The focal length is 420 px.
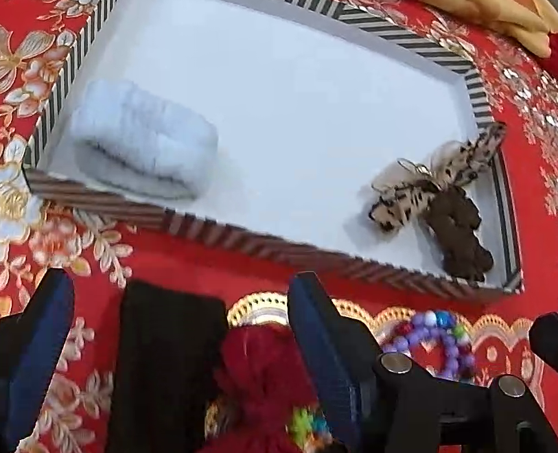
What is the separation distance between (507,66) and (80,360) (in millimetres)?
556

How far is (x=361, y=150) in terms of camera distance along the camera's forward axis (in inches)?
12.01

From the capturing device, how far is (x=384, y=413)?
3.02 inches

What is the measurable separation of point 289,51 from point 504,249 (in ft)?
0.759

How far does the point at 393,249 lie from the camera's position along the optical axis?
28.1 centimetres

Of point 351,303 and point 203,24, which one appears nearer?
point 351,303

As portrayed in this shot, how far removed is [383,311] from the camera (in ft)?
0.860

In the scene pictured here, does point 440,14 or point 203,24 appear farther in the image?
point 440,14

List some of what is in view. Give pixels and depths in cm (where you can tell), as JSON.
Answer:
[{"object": "coloured bead string", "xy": [430, 335]}, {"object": "dark red scrunchie", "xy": [264, 423], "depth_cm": 18.8}, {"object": "striped-rim tray", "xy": [110, 18], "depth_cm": 26.3}, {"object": "white fluffy band", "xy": [147, 142]}, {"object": "black band", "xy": [168, 389]}, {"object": "leopard-print bow", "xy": [439, 183], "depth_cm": 29.5}]

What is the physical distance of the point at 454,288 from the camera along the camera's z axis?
256mm

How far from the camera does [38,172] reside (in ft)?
0.594

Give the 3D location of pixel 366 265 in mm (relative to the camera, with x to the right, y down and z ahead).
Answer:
(49, 22, 233)

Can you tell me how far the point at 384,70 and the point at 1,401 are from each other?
372 millimetres

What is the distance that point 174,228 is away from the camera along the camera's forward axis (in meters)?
0.217

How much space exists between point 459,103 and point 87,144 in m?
0.337

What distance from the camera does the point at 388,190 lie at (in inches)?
10.79

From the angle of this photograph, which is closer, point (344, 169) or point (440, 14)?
point (344, 169)

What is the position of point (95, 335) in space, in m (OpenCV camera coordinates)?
(-0.091, 0.058, 0.197)
